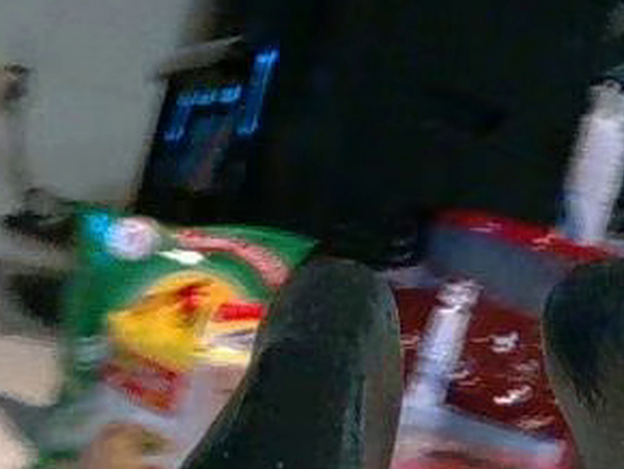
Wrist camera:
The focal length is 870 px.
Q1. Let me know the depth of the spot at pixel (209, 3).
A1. 80.3 centimeters

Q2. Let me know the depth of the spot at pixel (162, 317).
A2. 45.9 centimeters

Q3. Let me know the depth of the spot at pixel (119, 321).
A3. 47.0 centimeters

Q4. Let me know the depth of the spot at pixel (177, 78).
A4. 82.7 centimeters

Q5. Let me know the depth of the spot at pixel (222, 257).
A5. 54.9 centimeters

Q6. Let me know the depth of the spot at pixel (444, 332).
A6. 52.7 centimeters

